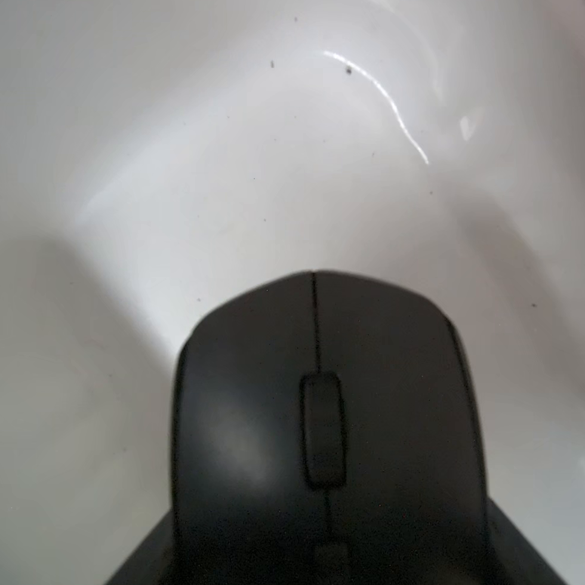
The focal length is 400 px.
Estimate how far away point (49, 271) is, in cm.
13.6
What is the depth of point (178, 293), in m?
0.138
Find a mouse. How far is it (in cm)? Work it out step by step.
Position in the image: (331, 487)
Opposite edges: (170, 461), (483, 459)
Apparent size = sqrt((483 - 170)^2 + (461 - 459)^2) = 313 px
Physical size: about 5.5 cm
Depth = focal length * physical size / apparent size = 400 * 5.5 / 313 = 7.0 cm
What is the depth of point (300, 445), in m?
0.067
